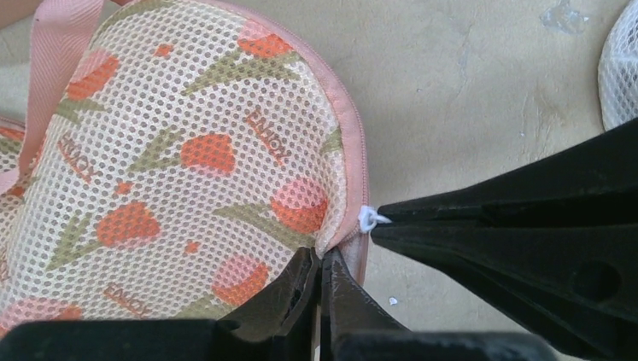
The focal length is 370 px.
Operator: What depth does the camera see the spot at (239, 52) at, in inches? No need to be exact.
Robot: I'd estimate 5 inches.
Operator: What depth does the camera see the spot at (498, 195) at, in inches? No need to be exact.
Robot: I'd estimate 4 inches.
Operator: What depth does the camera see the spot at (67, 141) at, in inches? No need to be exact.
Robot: I'd estimate 6 inches.
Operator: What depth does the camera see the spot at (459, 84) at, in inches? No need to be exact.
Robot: I'd estimate 9 inches.
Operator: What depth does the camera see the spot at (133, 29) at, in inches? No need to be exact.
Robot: I'd estimate 6 inches.
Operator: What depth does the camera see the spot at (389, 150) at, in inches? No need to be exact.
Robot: I'd estimate 9 inches.
